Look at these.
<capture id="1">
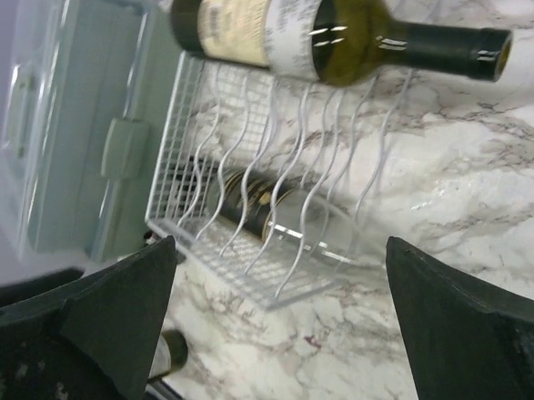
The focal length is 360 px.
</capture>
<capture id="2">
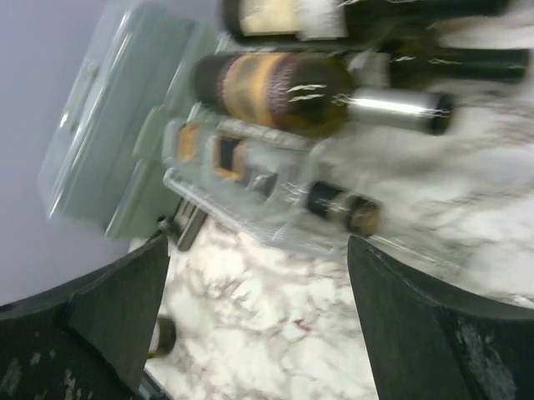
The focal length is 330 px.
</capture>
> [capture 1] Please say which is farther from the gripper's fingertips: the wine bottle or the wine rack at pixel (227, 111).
The wine rack
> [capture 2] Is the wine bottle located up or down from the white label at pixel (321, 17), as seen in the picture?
Down
